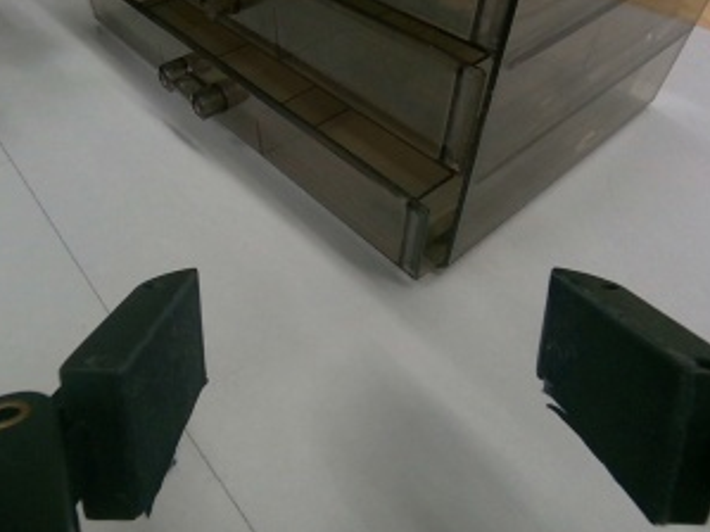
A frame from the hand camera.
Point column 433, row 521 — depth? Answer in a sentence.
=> The range from the camera to point column 433, row 521 is 4.7 in.
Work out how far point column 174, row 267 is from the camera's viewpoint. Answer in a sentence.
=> The distance between the lens and point column 174, row 267 is 6.5 in.
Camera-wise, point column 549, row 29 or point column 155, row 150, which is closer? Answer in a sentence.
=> Comparing point column 549, row 29 and point column 155, row 150, the smaller distance from the camera belongs to point column 549, row 29.
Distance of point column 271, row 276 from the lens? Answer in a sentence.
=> Along the camera's viewing axis, point column 271, row 276 is 6.4 in out.
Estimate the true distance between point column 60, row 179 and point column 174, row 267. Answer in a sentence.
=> The distance from point column 60, row 179 to point column 174, row 267 is 2.7 in.
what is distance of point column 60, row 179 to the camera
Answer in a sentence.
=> In this image, the depth of point column 60, row 179 is roughly 7.5 in.
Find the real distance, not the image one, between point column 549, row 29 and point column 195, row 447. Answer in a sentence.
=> The direct distance between point column 549, row 29 and point column 195, row 447 works out to 5.1 in.
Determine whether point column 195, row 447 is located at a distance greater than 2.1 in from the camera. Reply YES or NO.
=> YES
